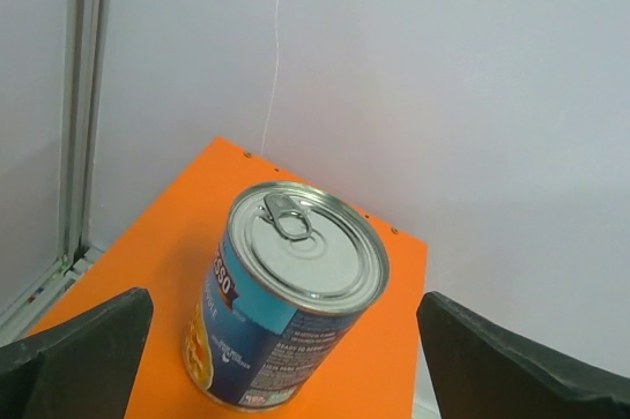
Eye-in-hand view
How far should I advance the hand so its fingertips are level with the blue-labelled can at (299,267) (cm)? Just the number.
4.5

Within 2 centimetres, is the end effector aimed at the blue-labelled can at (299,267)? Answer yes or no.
No

